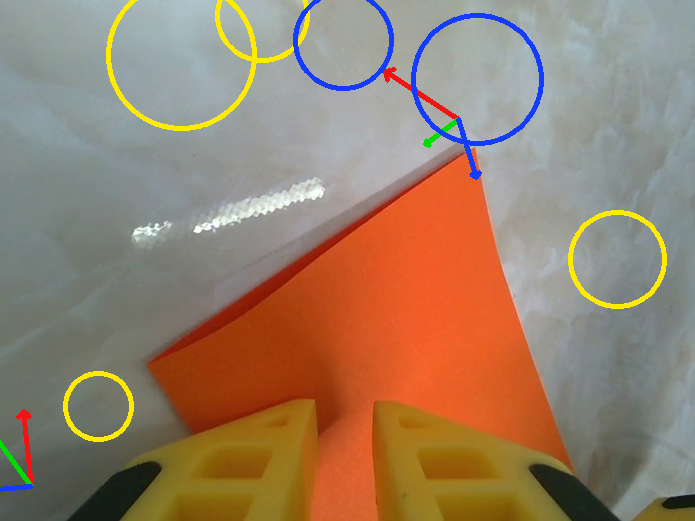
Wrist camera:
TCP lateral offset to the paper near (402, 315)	Right: 15 mm.
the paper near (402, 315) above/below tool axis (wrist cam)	Up: 13 mm.
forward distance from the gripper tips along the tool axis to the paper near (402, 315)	23 mm.
